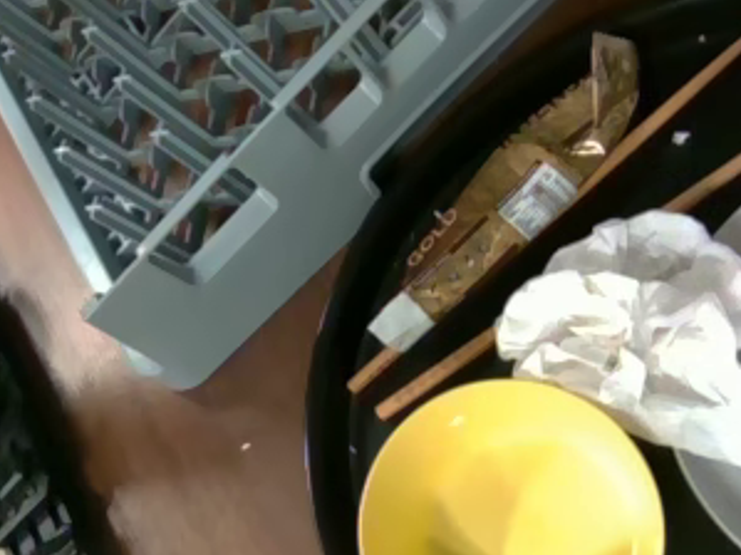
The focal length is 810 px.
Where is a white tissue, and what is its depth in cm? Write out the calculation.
Pixel: (625, 328)
Opposite edges: (614, 416), (705, 234)
Size in pixels = √((705 − 614)² + (416 − 234)²) = 203 px
True size ≈ 7.7 cm
Distance from the camera = focal length × true size / size in pixels = 810 × 7.7 / 203 = 30.7 cm
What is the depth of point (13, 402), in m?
0.54
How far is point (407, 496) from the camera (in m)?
0.36
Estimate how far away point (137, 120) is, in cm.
55.1
